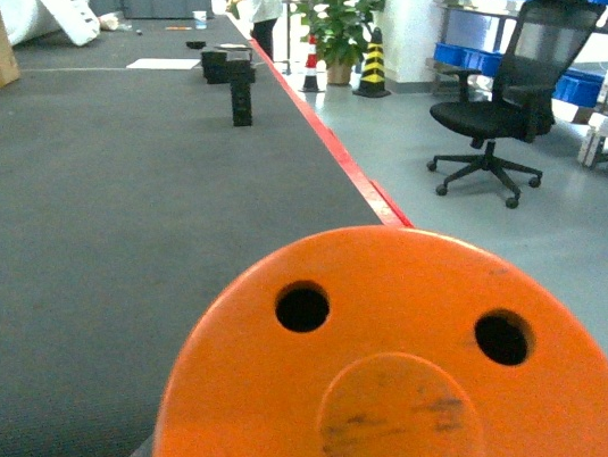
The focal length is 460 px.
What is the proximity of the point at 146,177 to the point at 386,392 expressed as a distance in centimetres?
71.5

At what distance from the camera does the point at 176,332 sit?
418mm

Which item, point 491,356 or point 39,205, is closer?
point 491,356

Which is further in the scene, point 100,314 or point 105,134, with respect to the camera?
point 105,134

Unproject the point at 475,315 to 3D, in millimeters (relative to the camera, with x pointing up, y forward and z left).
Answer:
(-15, 77, -29)

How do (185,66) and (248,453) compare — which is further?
(185,66)

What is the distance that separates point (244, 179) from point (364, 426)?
68.1 centimetres

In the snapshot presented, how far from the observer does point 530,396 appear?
7.0cm

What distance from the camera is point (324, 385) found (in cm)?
7.2

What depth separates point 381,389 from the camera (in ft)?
0.232

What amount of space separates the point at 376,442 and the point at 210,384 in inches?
1.06

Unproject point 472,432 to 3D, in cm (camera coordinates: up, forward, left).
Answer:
(-3.0, 6.7, -2.5)

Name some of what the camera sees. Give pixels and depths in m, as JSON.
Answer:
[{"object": "orange cap", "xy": [401, 377], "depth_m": 0.071}]

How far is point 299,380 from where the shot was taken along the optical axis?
2.85 inches

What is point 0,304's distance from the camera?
1.452 feet

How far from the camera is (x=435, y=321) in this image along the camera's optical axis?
0.251ft

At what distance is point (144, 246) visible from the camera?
0.546 metres

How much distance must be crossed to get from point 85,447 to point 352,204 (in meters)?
0.447
